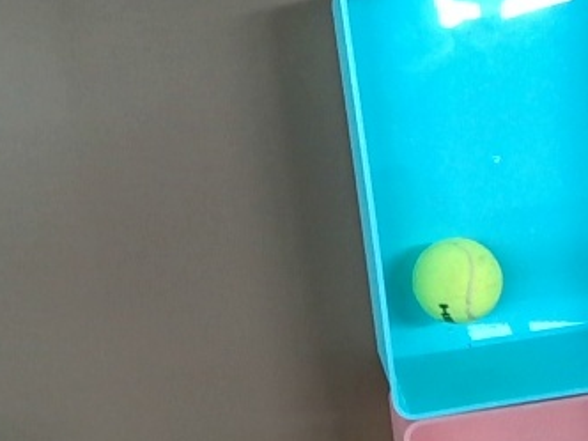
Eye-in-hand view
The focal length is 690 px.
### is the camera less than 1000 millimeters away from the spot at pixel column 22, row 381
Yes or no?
Yes

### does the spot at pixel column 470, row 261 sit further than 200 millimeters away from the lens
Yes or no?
Yes

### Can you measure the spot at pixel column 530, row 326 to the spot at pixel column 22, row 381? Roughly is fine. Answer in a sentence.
distance from the spot at pixel column 530, row 326 to the spot at pixel column 22, row 381 is roughly 426 millimeters

